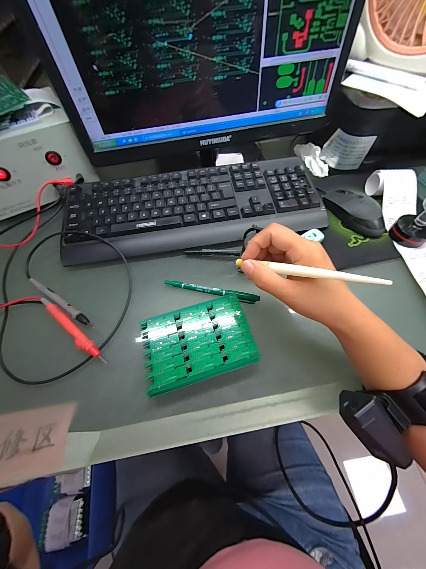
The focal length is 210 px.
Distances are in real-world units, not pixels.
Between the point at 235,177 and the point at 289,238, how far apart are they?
0.241 meters

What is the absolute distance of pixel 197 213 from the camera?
0.353m

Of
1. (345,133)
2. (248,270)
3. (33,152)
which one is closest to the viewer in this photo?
(248,270)

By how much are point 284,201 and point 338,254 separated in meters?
0.123

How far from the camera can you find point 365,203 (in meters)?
0.350

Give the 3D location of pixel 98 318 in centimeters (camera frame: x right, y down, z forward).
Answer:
(-15.9, 4.7, 29.8)

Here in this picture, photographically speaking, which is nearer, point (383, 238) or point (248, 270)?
point (248, 270)

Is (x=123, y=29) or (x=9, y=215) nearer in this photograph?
(x=123, y=29)

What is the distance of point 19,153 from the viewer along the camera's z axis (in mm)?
335

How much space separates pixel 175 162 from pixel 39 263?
0.337 meters

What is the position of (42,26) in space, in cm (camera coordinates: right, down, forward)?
(-20.2, -30.4, 25.3)

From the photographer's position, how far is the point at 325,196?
0.391m

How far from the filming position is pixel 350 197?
359 mm

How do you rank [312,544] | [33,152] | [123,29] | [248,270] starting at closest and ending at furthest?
[248,270], [123,29], [312,544], [33,152]

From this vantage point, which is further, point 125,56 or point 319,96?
point 319,96

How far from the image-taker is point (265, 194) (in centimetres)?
37.0

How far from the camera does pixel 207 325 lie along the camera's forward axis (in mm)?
268

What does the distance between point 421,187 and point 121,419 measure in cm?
66.0

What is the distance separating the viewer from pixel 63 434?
24.0 centimetres

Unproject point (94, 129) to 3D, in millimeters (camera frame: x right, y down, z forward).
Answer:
(-187, -245, 338)

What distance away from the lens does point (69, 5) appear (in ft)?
0.812

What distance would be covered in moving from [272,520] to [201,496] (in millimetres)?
109

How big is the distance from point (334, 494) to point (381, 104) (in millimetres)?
646
